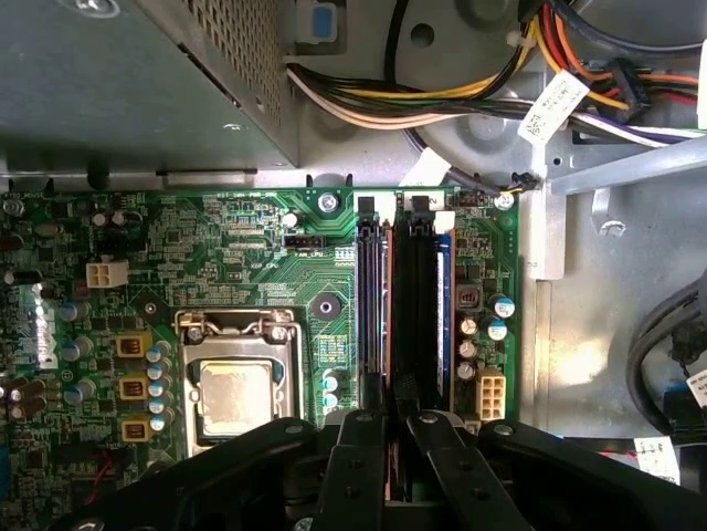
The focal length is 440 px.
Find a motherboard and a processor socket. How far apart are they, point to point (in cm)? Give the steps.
Motherboard: at (172, 321), depth ≈ 18.6 cm
Processor socket: at (241, 364), depth ≈ 18.2 cm
Gap in the image plane ≈ 3.5 cm
Depth gap = 18.6 - 18.2 = 0.4 cm
Total distance = √(gap in the image plane² + depth gap²) = √(3.5² + 0.4²) = 3.5 cm
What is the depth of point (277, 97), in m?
0.142
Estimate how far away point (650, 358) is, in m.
0.201
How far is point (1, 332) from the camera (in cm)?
18.7
